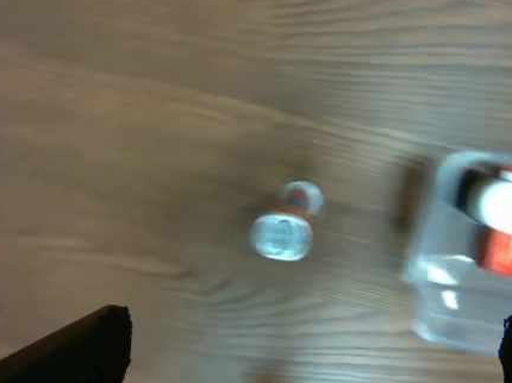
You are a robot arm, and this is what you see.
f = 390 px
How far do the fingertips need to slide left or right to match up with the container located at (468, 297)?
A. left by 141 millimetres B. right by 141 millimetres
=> B
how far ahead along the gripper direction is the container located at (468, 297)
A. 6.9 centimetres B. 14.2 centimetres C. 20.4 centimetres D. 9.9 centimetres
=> C
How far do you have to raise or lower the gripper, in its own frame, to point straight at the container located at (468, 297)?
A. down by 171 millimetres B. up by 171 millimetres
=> A
